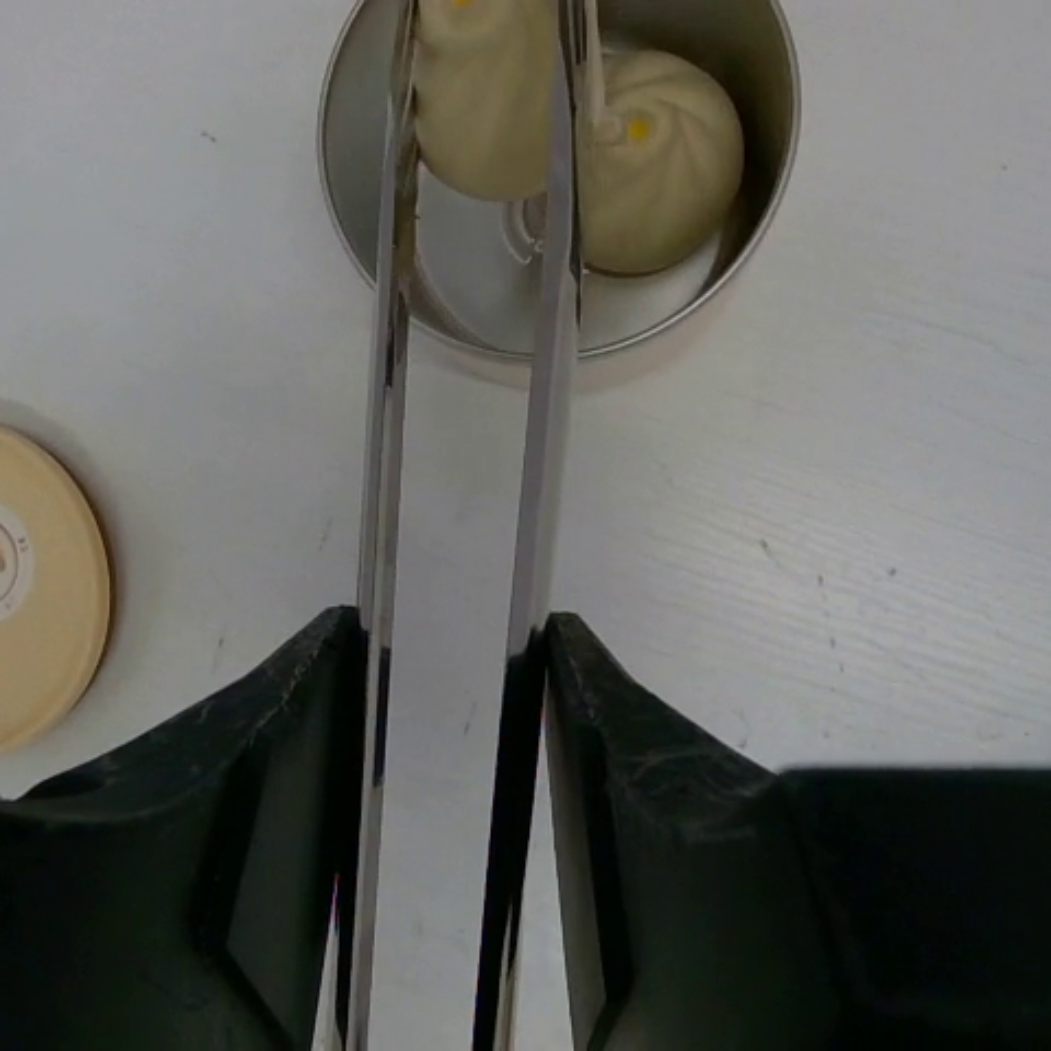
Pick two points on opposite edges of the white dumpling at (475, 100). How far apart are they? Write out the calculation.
True size ≈ 2.6 cm
Opposite edges: (417, 100), (548, 100)
Apparent size = 548 - 417 = 131 px
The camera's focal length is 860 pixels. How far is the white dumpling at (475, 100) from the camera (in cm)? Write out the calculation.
Distance = focal length * true size / apparent size = 860 * 2.6 / 131 = 17.1 cm
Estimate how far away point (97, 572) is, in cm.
28.2
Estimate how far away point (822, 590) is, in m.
0.256
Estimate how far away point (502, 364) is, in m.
0.256
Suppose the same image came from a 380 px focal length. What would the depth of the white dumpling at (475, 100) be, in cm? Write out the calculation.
Distance = focal length * true size / apparent size = 380 * 2.6 / 131 = 7.5 cm
